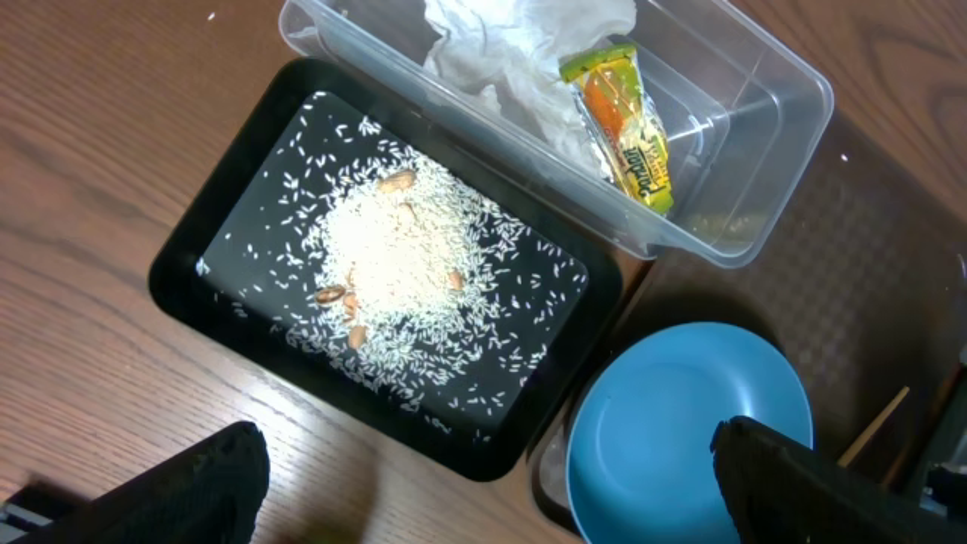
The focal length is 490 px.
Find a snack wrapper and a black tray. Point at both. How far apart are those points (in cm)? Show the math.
Snack wrapper: at (602, 76), depth ≈ 32.9 cm
Black tray: at (192, 301), depth ≈ 33.1 cm
Offset across the image ≈ 31.6 cm
Depth offset = 33.1 - 32.9 = 0.2 cm
Straight-line distance = √(offset across the image² + depth offset²) = √(31.6² + 0.2²) = 31.6 cm
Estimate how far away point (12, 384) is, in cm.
32.3
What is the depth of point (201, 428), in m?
0.346
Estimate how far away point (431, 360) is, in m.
0.367
